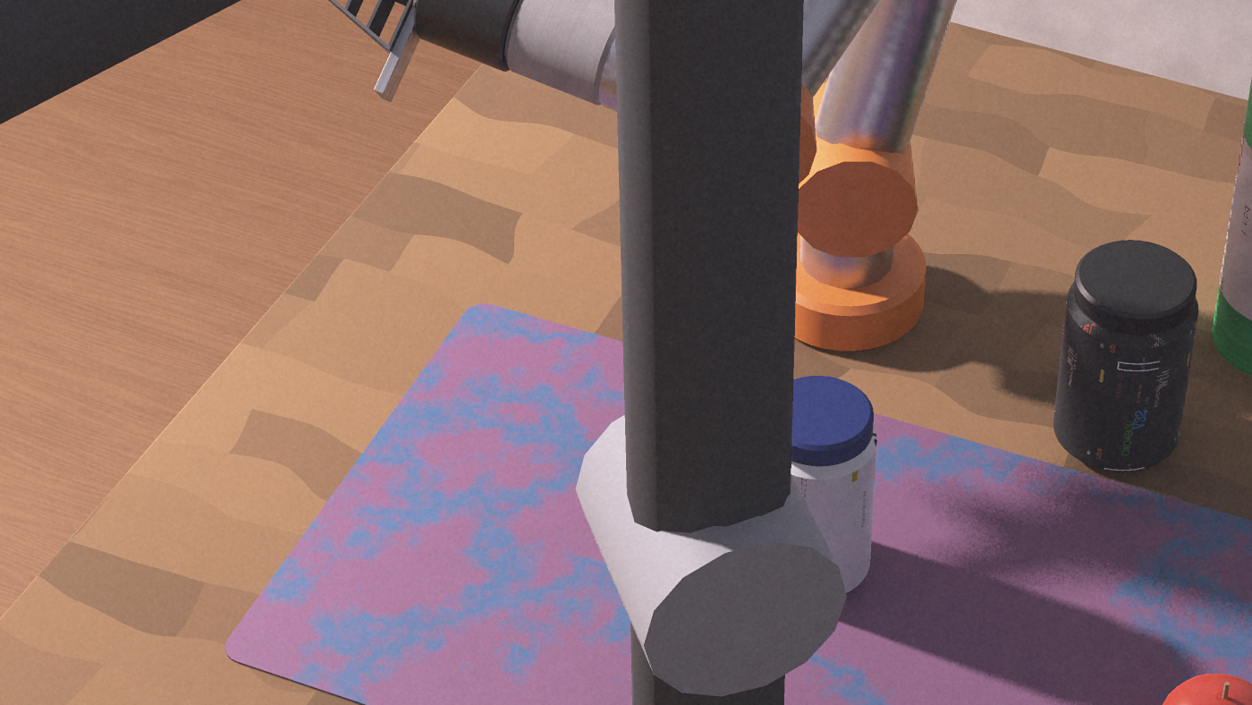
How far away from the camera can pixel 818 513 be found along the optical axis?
1.527 meters

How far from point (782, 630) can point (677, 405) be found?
13.6 centimetres

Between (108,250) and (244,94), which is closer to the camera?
(108,250)

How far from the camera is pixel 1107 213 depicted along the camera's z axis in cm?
181.8

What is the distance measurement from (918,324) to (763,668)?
1.517 ft

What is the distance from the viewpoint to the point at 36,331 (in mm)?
2741

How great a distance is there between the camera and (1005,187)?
183.8 cm

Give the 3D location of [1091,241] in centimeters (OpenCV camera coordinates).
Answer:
(28.3, -6.8, 179.8)

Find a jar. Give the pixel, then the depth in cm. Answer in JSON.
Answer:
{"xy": [1126, 355], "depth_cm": 158.4}

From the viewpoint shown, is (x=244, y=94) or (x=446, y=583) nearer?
(x=446, y=583)

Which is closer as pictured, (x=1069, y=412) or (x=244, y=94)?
(x=1069, y=412)

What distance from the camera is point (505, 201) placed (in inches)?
72.25

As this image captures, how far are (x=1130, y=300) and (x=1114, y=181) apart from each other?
0.907 feet

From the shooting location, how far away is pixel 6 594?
2493 mm

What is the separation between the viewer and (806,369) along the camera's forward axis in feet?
5.633

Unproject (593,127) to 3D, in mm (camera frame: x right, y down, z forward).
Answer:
(-21, -144, 1889)

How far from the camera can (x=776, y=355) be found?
1230 millimetres

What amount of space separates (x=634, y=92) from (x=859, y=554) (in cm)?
48.6
